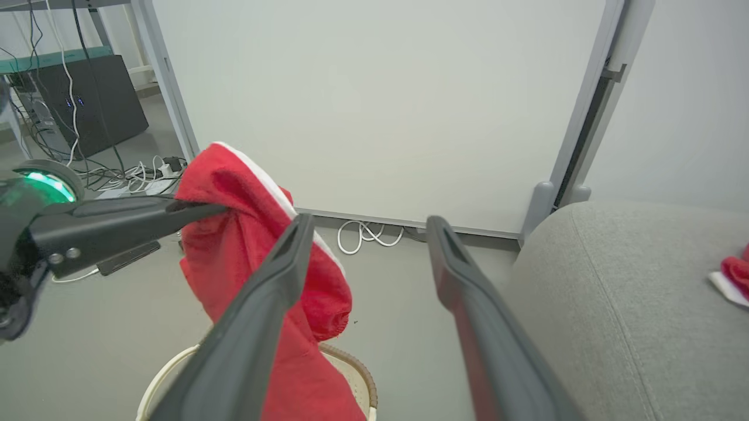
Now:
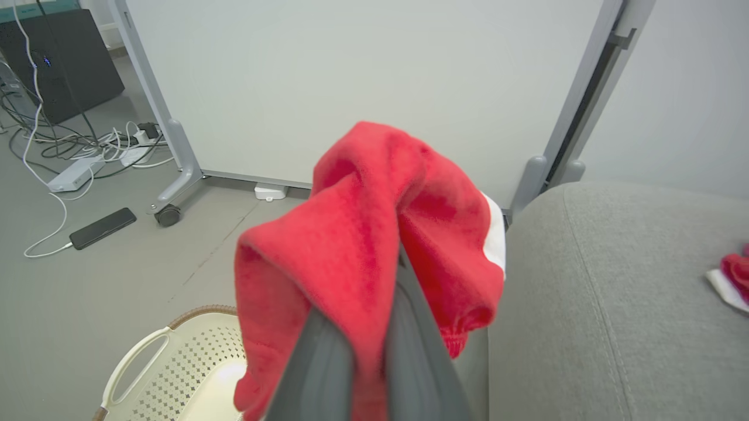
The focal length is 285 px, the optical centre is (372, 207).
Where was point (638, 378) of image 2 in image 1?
[653, 368]
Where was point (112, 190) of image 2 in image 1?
hidden
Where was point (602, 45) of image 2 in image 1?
[597, 79]
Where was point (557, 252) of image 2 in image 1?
[570, 263]
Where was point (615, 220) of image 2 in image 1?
[622, 233]
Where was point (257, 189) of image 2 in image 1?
hidden
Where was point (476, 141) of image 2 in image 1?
[485, 169]
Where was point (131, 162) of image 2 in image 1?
[155, 194]
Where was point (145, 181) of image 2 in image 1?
hidden
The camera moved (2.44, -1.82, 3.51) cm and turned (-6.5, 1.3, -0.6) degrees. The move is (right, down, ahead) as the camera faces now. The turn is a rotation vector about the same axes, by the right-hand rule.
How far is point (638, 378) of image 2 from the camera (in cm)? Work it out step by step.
Match in image 1: (653, 368)
Lens distortion: too large to triangulate
Estimated depth ~ 19.2 cm
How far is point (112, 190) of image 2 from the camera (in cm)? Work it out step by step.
Match in image 1: hidden, so can't triangulate
Estimated depth ~ 94.1 cm
